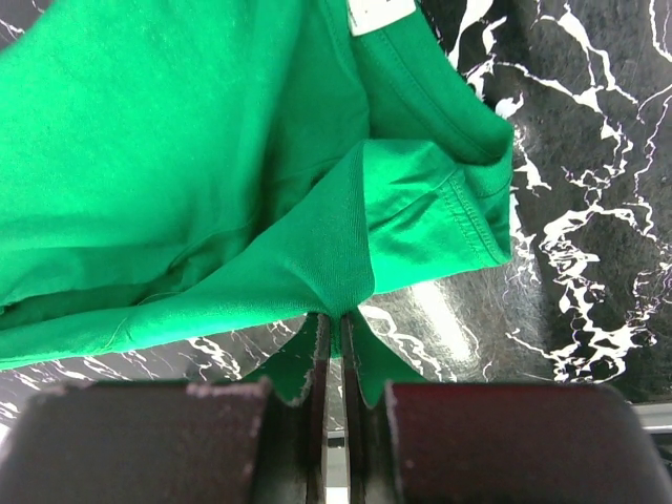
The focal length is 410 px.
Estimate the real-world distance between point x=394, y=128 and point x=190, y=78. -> about 4.0 inches
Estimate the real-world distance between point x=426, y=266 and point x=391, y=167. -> about 2.5 inches
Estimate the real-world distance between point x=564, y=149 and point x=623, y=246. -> about 3.0 inches
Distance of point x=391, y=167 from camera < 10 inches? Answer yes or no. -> yes
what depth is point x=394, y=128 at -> about 7.9 inches
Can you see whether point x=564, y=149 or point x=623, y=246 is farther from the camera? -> point x=623, y=246
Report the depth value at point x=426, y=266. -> about 9.1 inches
